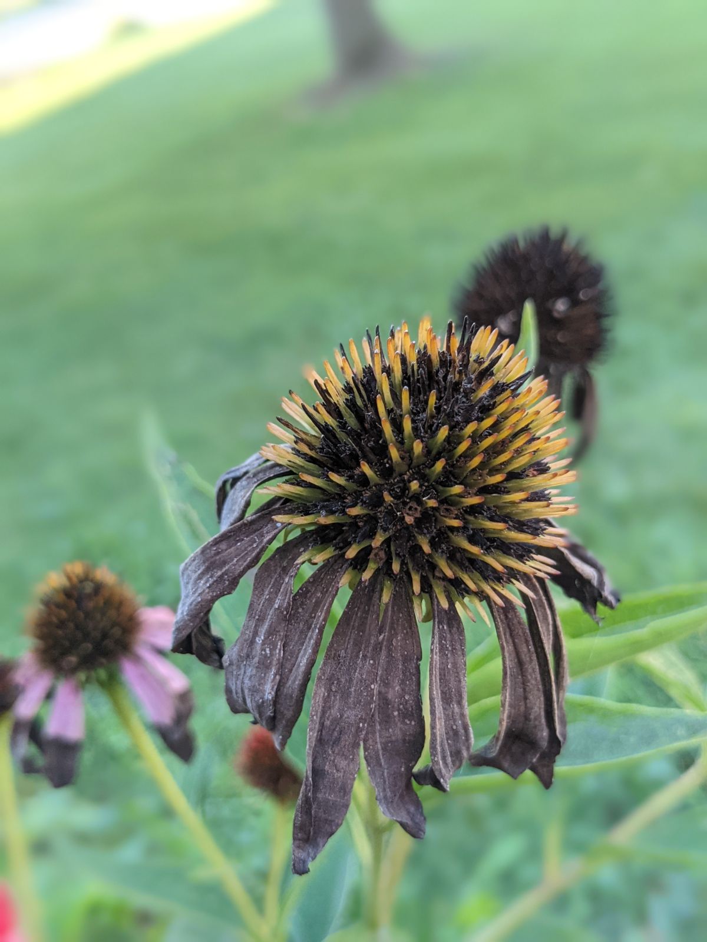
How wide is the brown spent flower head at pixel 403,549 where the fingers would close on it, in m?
0.046m.
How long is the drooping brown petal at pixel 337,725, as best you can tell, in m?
0.034m.
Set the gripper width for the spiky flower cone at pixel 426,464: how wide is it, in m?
0.038m.
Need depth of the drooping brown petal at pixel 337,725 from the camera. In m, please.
0.147m.
